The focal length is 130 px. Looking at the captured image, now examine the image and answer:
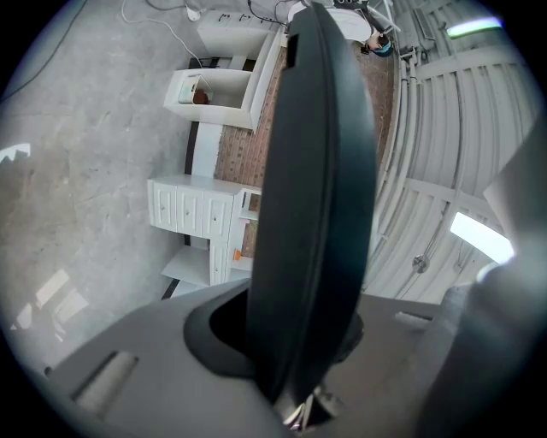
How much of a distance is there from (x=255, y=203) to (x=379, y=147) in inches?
75.06

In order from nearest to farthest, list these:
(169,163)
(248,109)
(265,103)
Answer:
1. (248,109)
2. (169,163)
3. (265,103)

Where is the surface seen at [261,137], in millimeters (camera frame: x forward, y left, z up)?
(1278, 147, 876)

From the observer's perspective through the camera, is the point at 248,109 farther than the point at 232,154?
No

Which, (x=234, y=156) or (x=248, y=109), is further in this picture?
(x=234, y=156)

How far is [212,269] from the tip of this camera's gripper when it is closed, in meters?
1.169

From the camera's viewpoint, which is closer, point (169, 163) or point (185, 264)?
point (169, 163)

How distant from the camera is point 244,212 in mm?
1401

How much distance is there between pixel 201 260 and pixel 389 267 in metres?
2.587

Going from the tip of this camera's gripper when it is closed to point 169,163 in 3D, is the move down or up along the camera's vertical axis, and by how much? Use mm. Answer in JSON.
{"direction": "up", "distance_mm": 553}

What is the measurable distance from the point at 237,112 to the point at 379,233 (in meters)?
1.993

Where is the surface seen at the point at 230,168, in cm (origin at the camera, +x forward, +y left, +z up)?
(136.4, 49.9, 55.4)

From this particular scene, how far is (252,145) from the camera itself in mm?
1299

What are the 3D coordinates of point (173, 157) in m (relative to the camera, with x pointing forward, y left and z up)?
(1.001, 0.978, 0.577)

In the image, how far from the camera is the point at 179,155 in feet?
3.561

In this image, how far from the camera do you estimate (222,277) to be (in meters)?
1.086

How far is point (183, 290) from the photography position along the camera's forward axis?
1.234m

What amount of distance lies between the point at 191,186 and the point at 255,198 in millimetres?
768

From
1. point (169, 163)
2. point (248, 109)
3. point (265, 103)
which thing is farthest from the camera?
point (265, 103)

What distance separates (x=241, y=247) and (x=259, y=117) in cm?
158.3

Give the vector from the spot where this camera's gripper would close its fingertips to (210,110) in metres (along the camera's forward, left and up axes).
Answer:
(0.639, 0.489, 0.855)

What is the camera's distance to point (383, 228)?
4.466 ft

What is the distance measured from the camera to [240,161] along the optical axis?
1352 mm

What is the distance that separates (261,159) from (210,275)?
131.3cm

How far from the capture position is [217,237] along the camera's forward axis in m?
0.942

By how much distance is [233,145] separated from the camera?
1278mm
